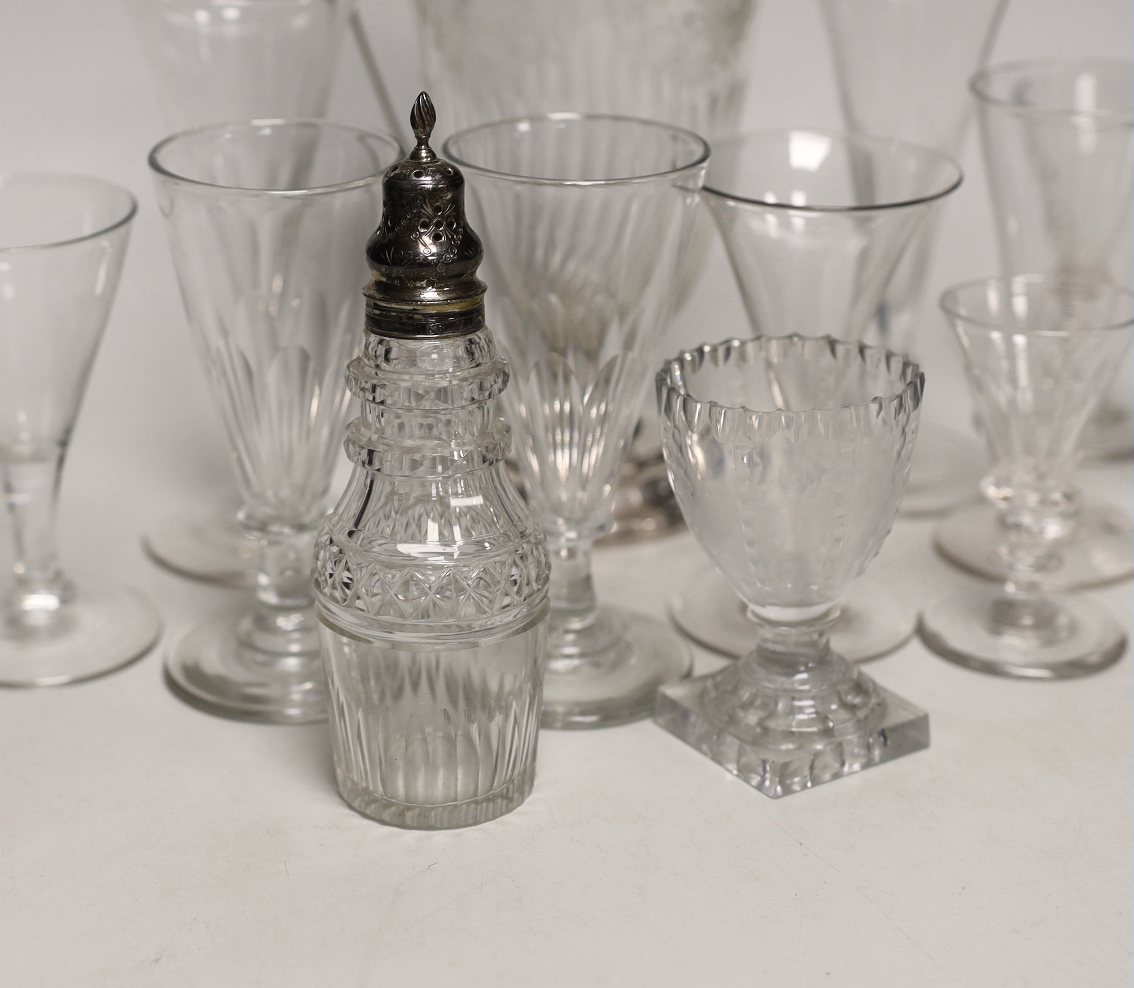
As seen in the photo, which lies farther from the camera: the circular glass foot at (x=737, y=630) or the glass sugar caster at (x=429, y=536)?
The circular glass foot is farther.
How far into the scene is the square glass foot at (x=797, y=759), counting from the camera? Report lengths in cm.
Approximately 60.4 cm.
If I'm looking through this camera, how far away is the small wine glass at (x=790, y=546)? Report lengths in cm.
Looks like 59.2 cm.
